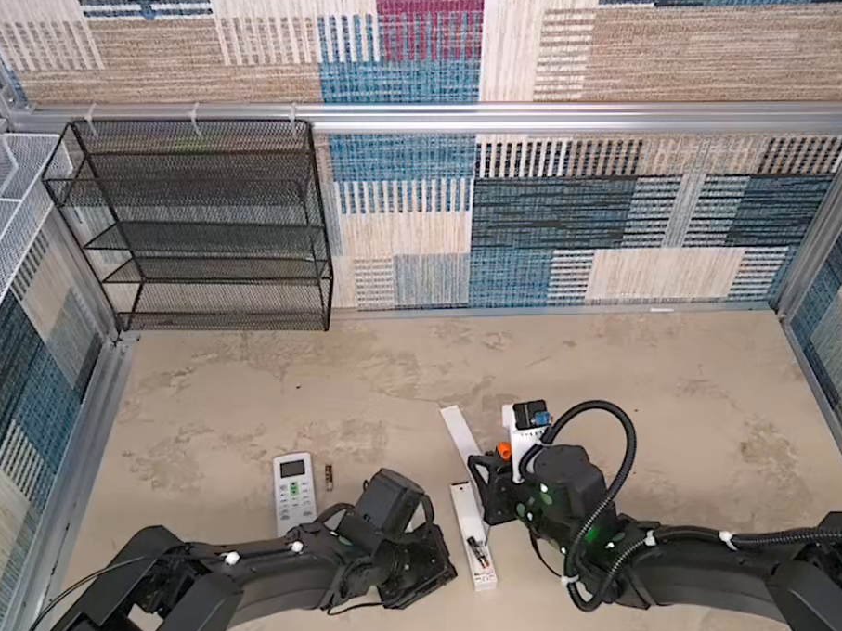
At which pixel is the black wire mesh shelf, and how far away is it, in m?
(186, 225), 1.129 m
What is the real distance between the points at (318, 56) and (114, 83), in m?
0.28
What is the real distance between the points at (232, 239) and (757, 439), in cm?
88.2
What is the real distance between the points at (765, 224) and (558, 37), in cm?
50.1
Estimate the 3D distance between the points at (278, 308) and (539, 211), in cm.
48.6
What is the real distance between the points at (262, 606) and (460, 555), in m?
0.41
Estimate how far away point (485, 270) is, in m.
1.23
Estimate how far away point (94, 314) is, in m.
1.21
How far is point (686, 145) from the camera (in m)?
1.05
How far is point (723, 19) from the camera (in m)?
0.90
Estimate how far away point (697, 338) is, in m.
1.21
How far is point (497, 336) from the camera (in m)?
1.21
